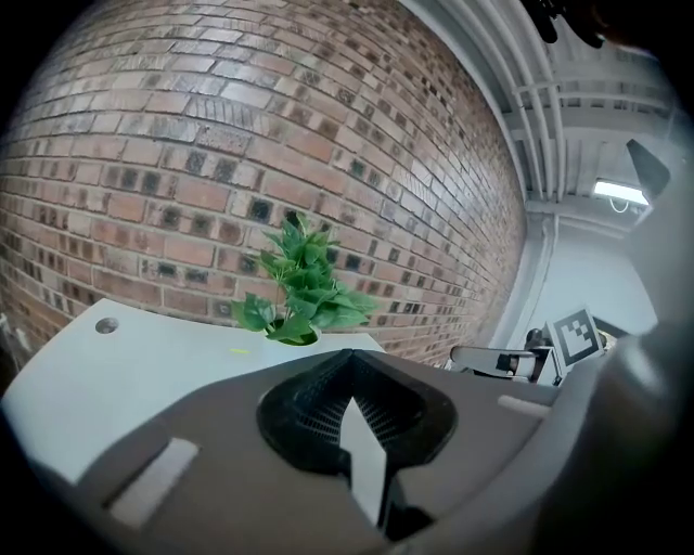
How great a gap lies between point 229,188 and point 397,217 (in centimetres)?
45.2

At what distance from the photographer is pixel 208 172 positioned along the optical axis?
23.8 cm

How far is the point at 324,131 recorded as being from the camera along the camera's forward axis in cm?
31.6

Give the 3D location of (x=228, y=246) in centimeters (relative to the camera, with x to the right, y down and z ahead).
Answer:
(-25.7, -5.8, 30.0)

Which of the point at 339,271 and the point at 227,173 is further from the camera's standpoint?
the point at 339,271

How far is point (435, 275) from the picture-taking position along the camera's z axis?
0.677 metres

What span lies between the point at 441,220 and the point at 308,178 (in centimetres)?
53.8

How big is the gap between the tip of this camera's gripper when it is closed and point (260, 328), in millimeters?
209

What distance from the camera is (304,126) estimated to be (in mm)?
292

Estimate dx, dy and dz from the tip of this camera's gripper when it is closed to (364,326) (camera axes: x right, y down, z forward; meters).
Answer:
(0.047, 0.132, 0.443)

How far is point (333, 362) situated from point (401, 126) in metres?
0.628

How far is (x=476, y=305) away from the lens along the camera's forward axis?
1.114 meters

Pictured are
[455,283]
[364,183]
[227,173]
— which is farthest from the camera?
[455,283]

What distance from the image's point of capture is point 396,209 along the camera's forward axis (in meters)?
0.477

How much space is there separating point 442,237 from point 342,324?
58.2cm

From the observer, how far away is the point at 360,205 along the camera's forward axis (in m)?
0.417

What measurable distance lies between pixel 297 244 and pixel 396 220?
1.136 ft

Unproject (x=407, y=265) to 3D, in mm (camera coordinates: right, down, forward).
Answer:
(207, -32, 566)

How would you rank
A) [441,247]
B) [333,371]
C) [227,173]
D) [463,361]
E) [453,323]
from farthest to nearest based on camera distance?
[453,323]
[441,247]
[227,173]
[463,361]
[333,371]

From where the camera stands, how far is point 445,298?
2.571ft

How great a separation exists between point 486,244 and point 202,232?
1398 millimetres

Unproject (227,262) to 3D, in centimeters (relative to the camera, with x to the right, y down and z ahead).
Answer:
(-26.5, -2.4, 30.7)

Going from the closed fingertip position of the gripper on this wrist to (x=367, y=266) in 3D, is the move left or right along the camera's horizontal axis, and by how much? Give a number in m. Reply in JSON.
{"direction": "right", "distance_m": 0.045}

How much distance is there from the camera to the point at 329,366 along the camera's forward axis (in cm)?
8.3

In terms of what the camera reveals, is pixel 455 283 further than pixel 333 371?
Yes

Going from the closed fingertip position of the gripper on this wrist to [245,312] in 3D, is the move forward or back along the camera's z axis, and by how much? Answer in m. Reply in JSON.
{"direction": "forward", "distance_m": 0.135}

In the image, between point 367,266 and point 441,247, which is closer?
point 367,266
